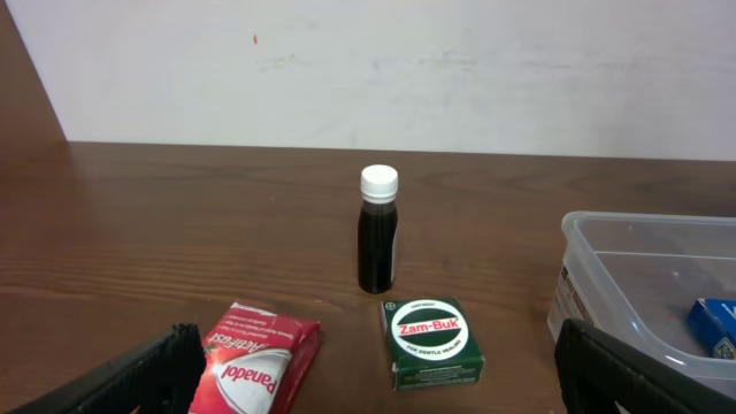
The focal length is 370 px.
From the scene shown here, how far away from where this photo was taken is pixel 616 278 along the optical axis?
29.9 cm

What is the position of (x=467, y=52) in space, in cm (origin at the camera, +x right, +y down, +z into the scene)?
(13.8, -22.3, 53.2)

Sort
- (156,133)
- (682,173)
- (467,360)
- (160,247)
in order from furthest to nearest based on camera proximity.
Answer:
(156,133) → (682,173) → (160,247) → (467,360)

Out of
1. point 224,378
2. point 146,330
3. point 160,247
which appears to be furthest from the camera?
point 160,247

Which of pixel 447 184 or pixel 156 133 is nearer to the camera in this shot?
pixel 447 184

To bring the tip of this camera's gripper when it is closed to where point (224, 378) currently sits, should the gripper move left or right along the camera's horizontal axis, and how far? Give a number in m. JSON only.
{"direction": "left", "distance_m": 0.089}

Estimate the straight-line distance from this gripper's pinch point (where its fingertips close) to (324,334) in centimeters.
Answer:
22.3

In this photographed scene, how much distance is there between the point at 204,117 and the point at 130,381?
61.7 cm

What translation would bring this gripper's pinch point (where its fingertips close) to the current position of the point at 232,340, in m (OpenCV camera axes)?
(-0.093, 0.057, 0.158)

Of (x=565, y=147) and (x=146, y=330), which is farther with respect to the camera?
(x=565, y=147)

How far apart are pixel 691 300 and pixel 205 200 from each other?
1.709ft

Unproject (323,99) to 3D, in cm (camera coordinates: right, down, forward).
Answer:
(-7.3, -17.0, 58.3)

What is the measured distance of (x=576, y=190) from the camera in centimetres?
51.3

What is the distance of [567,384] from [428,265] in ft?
0.950

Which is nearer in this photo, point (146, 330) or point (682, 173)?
point (146, 330)

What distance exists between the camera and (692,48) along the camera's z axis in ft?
1.667

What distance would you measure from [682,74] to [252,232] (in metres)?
0.626

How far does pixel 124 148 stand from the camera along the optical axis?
2.044 ft

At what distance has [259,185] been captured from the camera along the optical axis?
517 millimetres

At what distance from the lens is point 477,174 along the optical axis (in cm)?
55.1

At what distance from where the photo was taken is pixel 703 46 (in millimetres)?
506

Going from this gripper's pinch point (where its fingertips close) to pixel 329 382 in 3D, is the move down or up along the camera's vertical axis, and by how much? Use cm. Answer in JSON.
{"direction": "down", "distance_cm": 9.2}

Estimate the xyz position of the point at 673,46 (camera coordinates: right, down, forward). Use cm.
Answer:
(41.7, -22.2, 50.8)

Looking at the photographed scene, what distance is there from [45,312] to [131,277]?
0.068 meters

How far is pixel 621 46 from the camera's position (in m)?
0.513

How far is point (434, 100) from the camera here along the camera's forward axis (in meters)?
0.572

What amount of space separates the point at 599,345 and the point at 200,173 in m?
0.566
